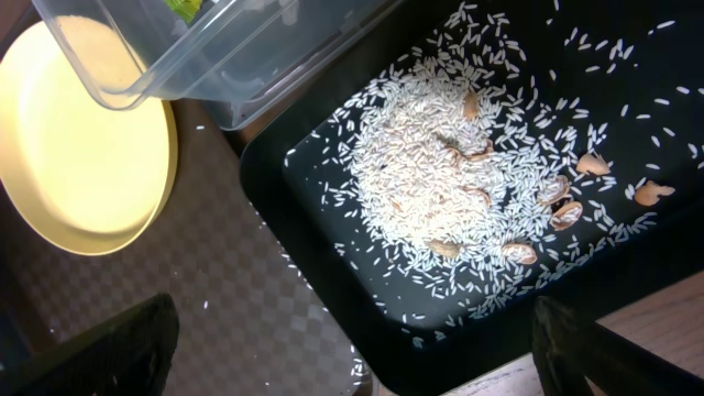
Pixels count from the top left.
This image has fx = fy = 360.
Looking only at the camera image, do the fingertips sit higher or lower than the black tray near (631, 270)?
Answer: Lower.
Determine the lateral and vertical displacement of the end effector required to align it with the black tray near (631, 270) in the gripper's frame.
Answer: 14.9 centimeters to the right, 4.2 centimeters down.
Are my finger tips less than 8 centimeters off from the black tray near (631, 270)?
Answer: Nope.
